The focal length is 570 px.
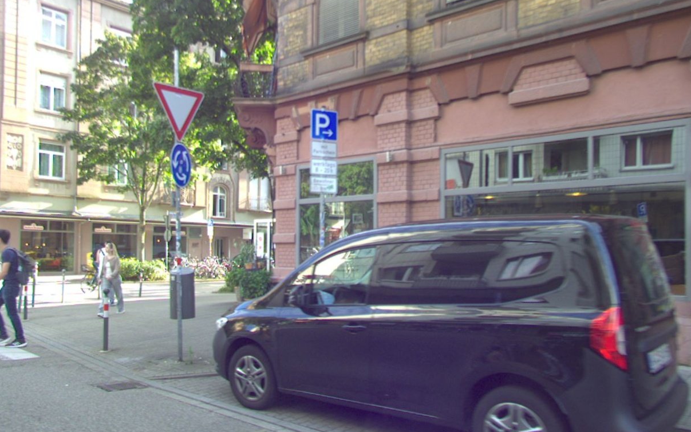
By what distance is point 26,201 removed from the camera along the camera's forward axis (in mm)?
28525

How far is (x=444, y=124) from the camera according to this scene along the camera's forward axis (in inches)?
389

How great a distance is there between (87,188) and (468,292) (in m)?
30.8

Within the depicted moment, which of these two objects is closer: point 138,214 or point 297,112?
point 297,112

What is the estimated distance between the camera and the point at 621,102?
8166 millimetres

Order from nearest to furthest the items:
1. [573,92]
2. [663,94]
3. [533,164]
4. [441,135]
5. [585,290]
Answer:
[585,290] → [663,94] → [573,92] → [441,135] → [533,164]

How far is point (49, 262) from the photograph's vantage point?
97.8 feet

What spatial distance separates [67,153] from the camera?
3035 centimetres

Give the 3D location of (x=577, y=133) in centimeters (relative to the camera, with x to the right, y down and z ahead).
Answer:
(329, -114, 847)

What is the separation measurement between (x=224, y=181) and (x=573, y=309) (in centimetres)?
3636

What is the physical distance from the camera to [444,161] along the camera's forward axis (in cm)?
979

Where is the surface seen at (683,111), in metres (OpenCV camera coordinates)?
(4.27, -1.28, 7.66)

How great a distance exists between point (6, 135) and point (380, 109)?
81.6 feet

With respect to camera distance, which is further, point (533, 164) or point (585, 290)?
point (533, 164)

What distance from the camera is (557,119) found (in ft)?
28.6

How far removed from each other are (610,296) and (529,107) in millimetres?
5813

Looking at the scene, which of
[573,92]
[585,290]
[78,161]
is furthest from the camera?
[78,161]

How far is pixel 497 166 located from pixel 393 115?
481 centimetres

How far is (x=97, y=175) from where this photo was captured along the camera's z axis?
27.4 m

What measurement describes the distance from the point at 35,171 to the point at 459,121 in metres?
26.5

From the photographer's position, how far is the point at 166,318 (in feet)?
36.5

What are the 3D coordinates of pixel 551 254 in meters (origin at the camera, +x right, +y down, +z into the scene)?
(1.37, 0.25, 3.92)

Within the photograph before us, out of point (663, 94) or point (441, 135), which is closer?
point (663, 94)
